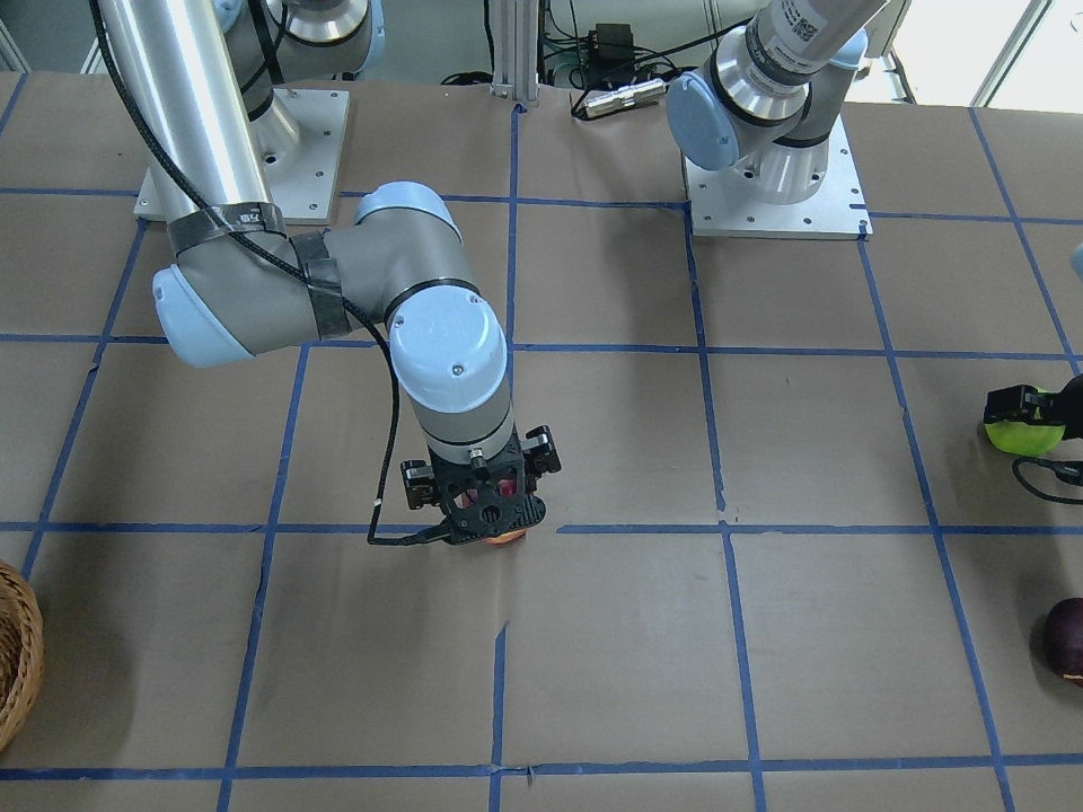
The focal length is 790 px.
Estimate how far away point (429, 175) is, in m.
1.106
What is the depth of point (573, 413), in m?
0.930
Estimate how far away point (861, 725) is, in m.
0.770
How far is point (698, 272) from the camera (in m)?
1.042
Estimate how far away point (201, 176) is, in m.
0.534
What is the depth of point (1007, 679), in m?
0.798
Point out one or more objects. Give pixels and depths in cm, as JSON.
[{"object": "aluminium frame post", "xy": [516, 23], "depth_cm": 109.0}]
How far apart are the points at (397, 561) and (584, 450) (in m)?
0.241
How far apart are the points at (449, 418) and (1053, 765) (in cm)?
68.0
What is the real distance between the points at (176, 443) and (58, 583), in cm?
18.1
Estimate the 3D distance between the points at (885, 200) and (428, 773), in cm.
95.6
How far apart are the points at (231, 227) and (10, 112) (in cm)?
88.9
